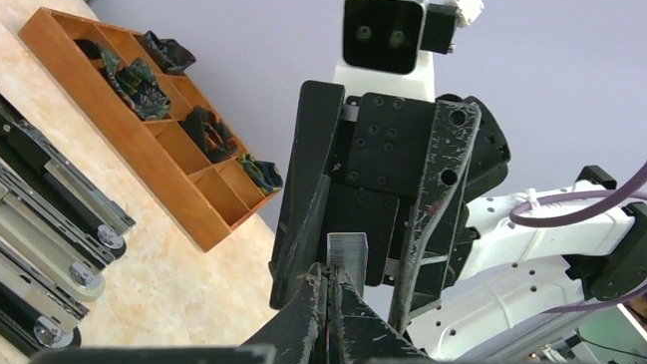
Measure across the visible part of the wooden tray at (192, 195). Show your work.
Physical size: about 34.6 cm
Edge pixels: (67, 14), (244, 221)
Size in pixels = sqrt((244 - 67)^2 + (221 - 14)^2) = 272 px
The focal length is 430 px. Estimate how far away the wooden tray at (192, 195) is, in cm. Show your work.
Depth = focal length * physical size / size in pixels = 430 * 34.6 / 272 = 54.7 cm
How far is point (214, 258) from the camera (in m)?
0.57
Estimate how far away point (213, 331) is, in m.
0.48
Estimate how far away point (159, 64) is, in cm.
67.6
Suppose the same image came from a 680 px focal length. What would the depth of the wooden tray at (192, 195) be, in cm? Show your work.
Depth = focal length * physical size / size in pixels = 680 * 34.6 / 272 = 86.5 cm
